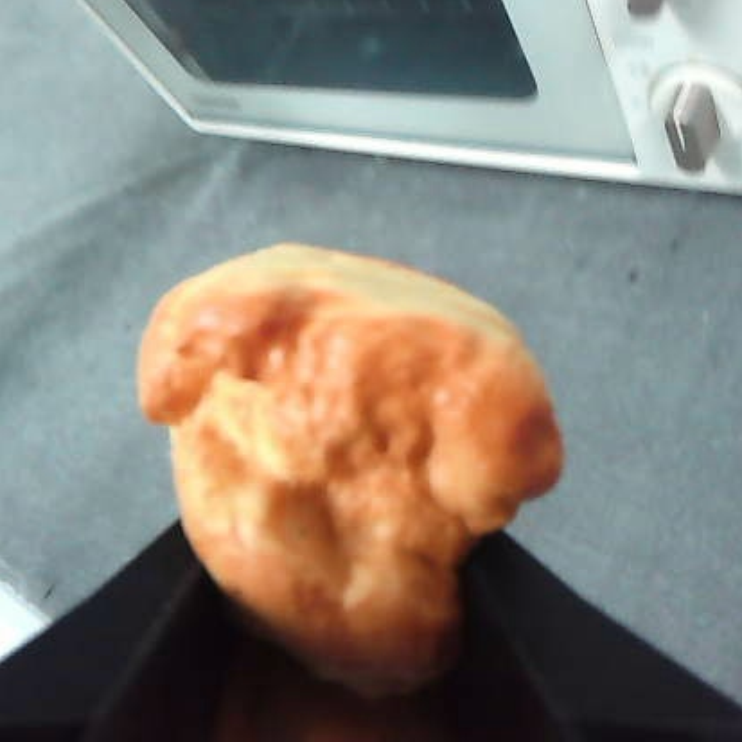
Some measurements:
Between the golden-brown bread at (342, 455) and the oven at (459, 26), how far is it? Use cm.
28.3 centimetres

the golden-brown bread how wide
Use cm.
Best guess: 4.3 centimetres.

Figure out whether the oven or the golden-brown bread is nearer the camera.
The golden-brown bread is nearer the lens.

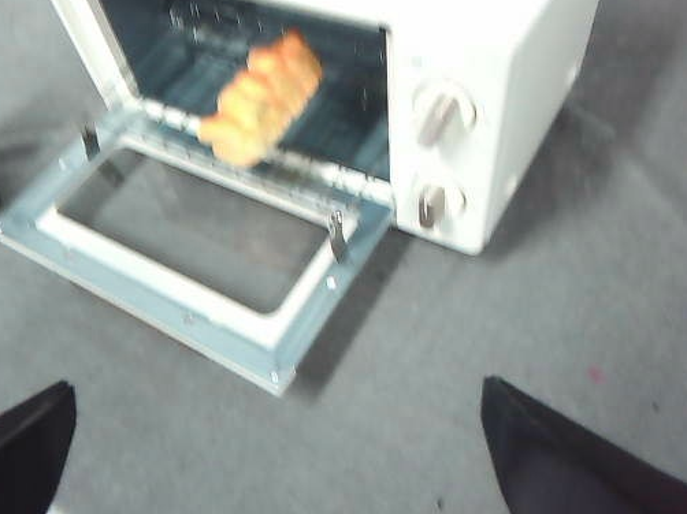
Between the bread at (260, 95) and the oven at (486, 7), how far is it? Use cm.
16.3 centimetres

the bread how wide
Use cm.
Best guess: 5.1 centimetres.

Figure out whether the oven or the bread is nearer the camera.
The oven is nearer the lens.

